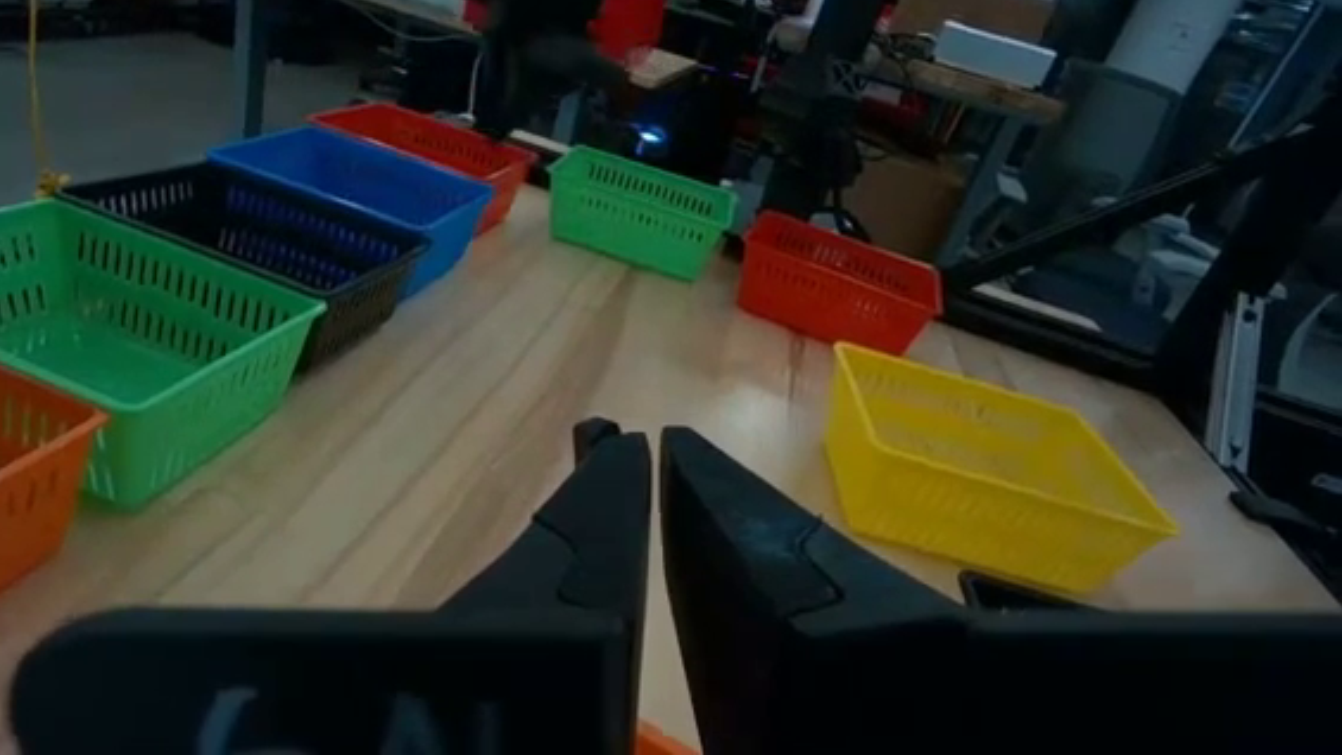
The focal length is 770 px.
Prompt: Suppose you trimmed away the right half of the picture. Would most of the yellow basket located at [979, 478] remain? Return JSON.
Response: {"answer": "no"}

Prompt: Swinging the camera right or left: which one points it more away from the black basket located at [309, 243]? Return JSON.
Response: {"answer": "right"}

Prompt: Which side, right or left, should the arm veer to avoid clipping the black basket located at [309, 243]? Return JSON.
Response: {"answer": "right"}

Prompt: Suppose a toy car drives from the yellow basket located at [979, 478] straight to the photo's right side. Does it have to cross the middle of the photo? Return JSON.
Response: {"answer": "no"}

